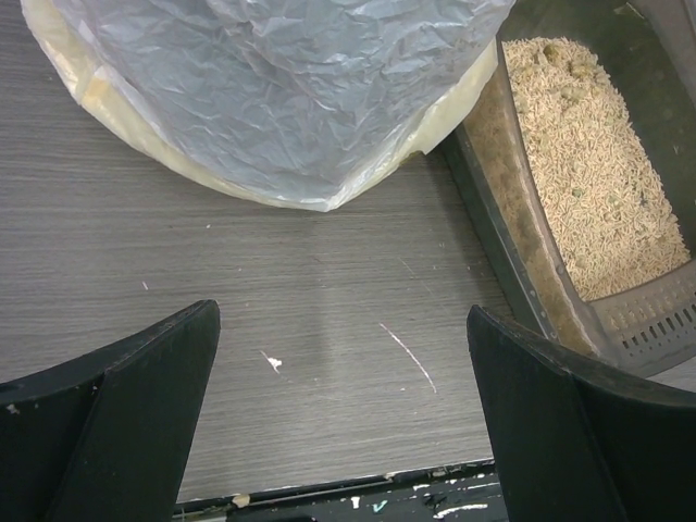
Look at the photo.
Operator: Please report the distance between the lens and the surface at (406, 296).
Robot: 38 cm
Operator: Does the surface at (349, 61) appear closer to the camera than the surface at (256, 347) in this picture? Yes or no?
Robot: yes
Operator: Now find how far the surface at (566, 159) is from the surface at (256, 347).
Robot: 35 cm
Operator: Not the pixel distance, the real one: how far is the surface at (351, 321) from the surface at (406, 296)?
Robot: 5 cm
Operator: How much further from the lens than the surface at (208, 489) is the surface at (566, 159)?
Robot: 10 cm
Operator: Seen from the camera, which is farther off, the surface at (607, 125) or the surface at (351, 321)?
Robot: the surface at (607, 125)
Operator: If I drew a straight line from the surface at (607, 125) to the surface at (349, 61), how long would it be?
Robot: 41 cm
